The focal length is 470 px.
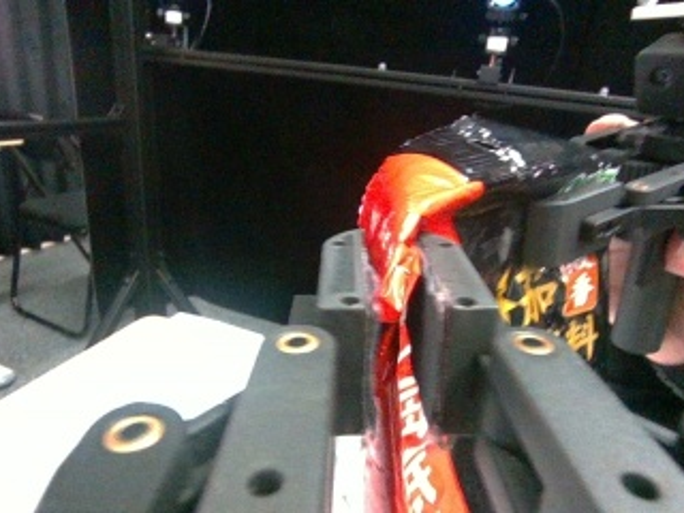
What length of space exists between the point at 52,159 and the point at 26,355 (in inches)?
41.76

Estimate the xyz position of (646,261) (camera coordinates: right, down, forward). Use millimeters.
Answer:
(137, 2, 207)

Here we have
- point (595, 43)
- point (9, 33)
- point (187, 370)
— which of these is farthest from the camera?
point (9, 33)

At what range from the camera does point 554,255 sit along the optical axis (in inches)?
5.97

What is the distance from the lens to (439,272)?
0.285ft

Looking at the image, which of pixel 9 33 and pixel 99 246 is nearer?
pixel 99 246

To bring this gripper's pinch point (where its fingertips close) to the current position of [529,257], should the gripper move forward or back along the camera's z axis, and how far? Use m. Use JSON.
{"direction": "forward", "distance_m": 0.041}

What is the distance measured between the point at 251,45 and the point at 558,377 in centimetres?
149.0

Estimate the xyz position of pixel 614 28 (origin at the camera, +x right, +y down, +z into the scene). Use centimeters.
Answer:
(64.7, -54.0, 108.9)

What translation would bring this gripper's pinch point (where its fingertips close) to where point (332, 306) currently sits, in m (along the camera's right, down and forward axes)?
(-0.012, 0.001, -0.037)

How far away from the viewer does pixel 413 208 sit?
10.5 centimetres

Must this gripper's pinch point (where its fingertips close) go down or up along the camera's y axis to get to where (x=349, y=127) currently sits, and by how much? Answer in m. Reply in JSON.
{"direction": "up", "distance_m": 0.368}

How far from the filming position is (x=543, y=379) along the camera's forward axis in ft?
0.208

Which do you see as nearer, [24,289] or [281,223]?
[281,223]

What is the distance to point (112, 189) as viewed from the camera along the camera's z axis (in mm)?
1404

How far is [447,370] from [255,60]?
1266mm

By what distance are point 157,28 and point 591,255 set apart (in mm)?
1461

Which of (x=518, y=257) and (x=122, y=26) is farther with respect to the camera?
(x=122, y=26)

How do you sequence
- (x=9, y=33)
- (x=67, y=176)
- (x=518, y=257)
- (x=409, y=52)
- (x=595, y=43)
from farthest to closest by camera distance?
1. (x=67, y=176)
2. (x=9, y=33)
3. (x=409, y=52)
4. (x=595, y=43)
5. (x=518, y=257)

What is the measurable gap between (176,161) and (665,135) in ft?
4.793

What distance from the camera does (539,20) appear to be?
44.39 inches

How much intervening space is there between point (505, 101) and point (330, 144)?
1.605ft

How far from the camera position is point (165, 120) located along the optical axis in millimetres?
1444

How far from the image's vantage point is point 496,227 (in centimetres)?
14.6

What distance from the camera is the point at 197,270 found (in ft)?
5.265

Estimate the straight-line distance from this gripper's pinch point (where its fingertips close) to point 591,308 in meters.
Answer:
0.095

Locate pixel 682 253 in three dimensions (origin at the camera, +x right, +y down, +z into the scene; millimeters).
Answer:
(150, -1, 201)
